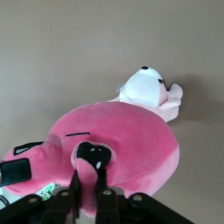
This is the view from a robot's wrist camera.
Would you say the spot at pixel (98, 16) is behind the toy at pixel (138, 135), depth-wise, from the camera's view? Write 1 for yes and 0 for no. 1
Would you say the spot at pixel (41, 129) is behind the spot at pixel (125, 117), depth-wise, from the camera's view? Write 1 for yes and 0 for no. 1
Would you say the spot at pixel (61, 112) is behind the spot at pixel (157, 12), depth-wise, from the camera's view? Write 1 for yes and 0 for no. 1
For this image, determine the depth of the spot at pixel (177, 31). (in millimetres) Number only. 458
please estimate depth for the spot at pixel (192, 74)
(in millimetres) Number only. 459
